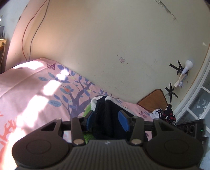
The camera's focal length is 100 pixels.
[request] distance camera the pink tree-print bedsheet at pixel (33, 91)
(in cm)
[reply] 23.1
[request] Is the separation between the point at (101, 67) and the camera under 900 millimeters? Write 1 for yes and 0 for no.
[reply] 1
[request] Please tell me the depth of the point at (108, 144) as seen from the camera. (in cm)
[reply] 5.7
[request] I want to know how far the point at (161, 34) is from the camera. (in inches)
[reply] 18.7
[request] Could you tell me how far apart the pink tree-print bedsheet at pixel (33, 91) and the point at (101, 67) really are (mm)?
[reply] 382
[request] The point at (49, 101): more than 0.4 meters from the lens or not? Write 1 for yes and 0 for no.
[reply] 0
